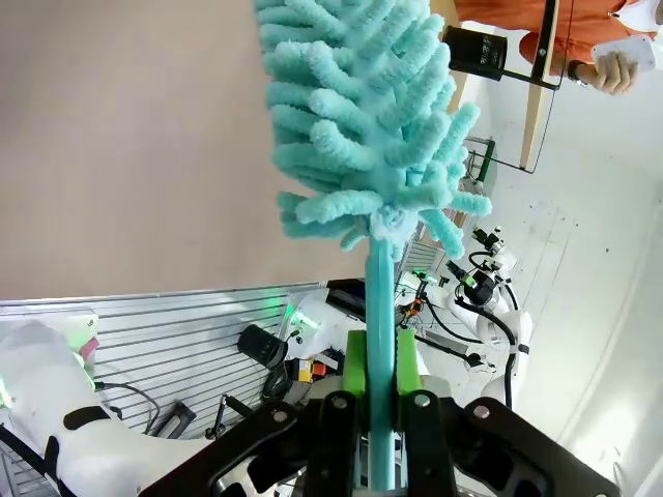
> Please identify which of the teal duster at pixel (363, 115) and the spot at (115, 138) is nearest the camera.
teal duster at pixel (363, 115)
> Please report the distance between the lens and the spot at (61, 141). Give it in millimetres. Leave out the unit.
268
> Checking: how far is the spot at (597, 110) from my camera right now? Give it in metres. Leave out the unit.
2.431
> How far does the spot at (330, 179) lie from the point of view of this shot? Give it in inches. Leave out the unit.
5.4
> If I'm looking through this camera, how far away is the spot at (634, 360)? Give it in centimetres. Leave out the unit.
234.3
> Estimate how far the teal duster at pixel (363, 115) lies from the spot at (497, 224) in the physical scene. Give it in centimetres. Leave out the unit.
373.1
